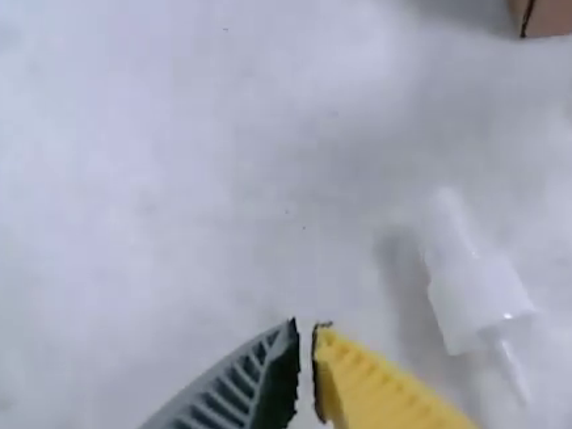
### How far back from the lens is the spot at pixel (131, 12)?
Around 8.5 in

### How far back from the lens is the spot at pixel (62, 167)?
Around 7.6 in

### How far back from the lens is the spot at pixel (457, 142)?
Around 6.9 in

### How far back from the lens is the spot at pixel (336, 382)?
Around 4.2 in

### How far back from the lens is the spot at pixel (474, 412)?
Around 5.6 in

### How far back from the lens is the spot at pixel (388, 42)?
Around 7.7 in

